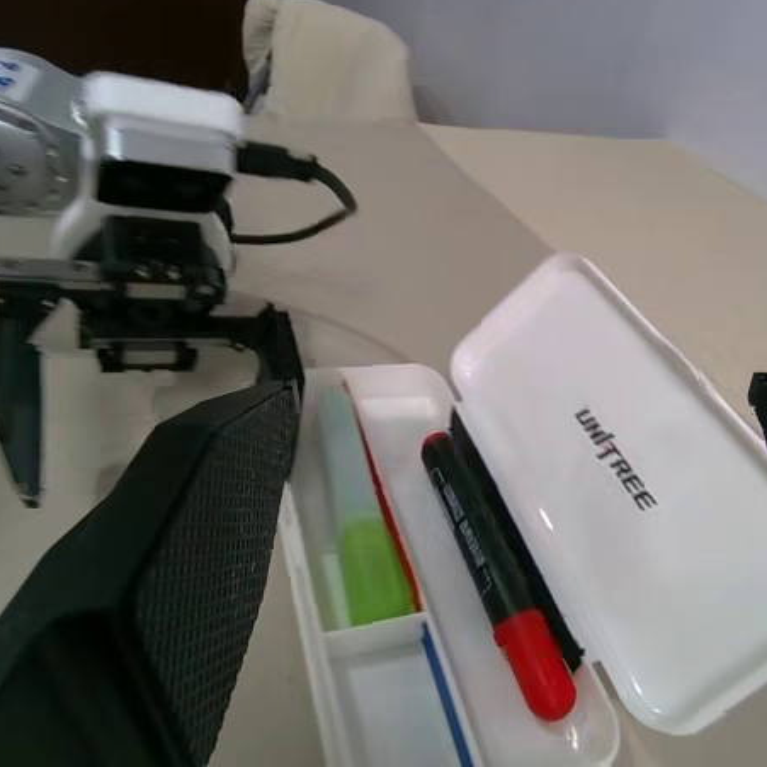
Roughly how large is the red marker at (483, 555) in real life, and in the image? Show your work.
Physical size ≈ 12.7 cm
Edge pixels: (427, 439), (563, 717)
Apparent size = √((563 - 427)² + (717 - 439)²) = 309 px
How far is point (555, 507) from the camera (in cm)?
28.7
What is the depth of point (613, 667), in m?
0.247
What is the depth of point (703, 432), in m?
0.253
